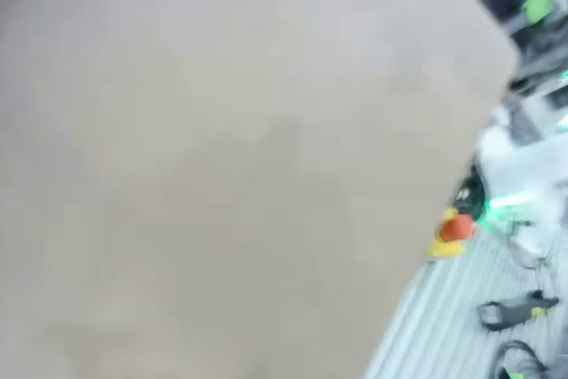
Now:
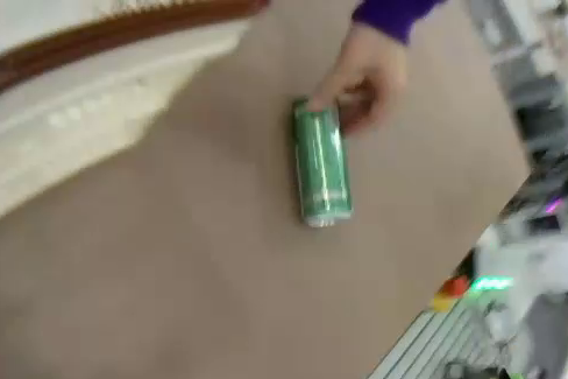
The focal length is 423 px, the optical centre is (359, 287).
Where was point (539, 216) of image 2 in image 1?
[559, 86]
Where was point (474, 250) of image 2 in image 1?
[479, 167]
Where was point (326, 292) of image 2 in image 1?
[266, 322]
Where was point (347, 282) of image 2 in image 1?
[291, 299]
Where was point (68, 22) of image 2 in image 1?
out of view
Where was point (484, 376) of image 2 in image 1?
[527, 305]
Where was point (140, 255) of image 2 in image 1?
out of view
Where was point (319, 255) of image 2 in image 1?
[242, 284]
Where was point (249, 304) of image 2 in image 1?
out of view
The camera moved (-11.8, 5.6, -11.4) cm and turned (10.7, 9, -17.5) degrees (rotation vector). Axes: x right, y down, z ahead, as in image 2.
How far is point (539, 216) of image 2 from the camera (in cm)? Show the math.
In image 1: (559, 86)
Lens distortion: too large to triangulate
Depth ~ 268.3 cm
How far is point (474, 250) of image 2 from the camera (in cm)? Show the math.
In image 1: (479, 167)
Lens distortion: too large to triangulate
Depth ~ 88.8 cm
